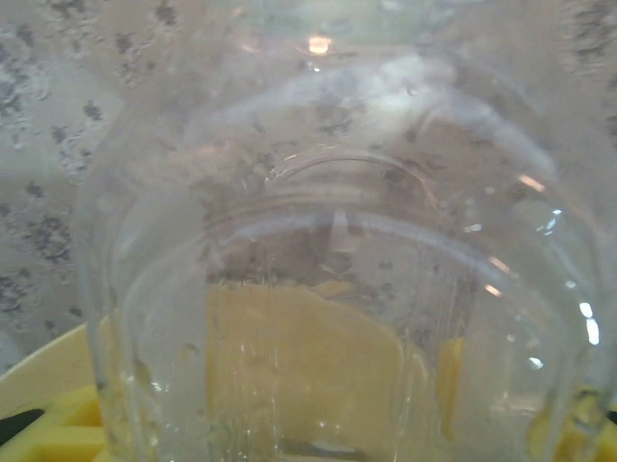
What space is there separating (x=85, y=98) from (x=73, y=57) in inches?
1.04

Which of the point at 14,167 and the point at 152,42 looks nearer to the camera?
the point at 152,42

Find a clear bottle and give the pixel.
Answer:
(337, 242)

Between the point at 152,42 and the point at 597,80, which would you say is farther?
the point at 597,80

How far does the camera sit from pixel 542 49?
0.260 meters

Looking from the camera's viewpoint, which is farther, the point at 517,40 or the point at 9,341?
the point at 9,341

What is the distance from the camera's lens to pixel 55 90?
25.7 cm

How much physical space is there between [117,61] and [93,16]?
2.7 cm

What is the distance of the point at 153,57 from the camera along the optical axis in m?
0.249

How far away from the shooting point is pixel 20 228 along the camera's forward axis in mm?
312

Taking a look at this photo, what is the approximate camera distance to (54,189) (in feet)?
0.967

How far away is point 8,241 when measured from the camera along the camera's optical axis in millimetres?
317

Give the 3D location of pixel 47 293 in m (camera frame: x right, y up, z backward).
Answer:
(-0.247, -0.057, -0.348)

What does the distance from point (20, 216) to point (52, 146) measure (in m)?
0.074

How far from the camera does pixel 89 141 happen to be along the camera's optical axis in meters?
0.277

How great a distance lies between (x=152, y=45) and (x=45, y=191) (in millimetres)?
147

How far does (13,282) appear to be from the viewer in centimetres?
34.0

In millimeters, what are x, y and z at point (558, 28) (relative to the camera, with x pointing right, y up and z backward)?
(166, 138, -253)
